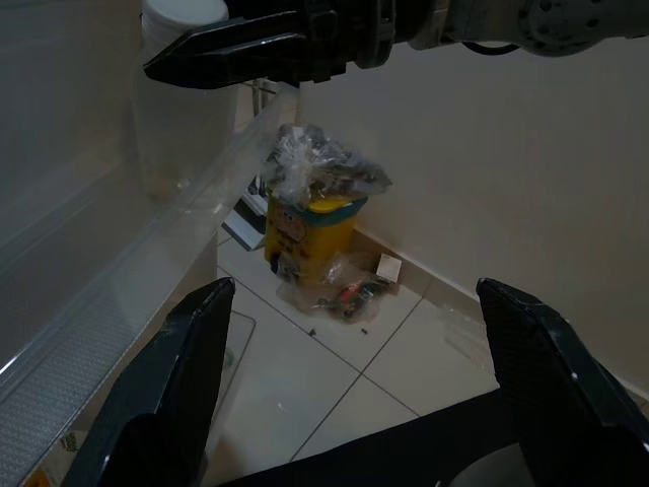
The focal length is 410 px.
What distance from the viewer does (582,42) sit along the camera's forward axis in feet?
0.770

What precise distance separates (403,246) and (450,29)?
0.983 meters

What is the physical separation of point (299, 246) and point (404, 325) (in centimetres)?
37.1

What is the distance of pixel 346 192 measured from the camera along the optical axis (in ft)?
3.391

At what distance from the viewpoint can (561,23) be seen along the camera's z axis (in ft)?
0.747

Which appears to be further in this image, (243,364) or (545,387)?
(243,364)

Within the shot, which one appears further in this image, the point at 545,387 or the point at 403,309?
the point at 403,309

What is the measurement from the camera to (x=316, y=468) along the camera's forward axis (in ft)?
2.761

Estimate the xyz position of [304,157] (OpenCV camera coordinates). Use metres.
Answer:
(-0.051, -0.208, 0.982)

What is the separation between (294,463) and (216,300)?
87.0 centimetres

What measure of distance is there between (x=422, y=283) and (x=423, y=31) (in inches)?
40.93

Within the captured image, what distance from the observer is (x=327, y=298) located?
3.692 ft

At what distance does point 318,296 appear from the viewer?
1.124m

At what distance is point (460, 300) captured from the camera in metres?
1.170

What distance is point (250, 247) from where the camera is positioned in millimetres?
1243

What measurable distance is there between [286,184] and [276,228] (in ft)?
0.526

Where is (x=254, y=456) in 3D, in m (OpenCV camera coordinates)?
(-0.149, 0.438, 0.842)

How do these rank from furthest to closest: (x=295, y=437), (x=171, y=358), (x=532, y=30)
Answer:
(x=295, y=437), (x=532, y=30), (x=171, y=358)

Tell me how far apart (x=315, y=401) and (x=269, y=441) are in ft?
0.444

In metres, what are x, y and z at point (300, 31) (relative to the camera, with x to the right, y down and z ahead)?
(-0.012, -0.099, 0.188)

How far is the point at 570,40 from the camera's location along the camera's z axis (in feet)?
0.770

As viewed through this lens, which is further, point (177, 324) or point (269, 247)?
point (269, 247)

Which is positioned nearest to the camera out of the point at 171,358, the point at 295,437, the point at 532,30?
the point at 171,358
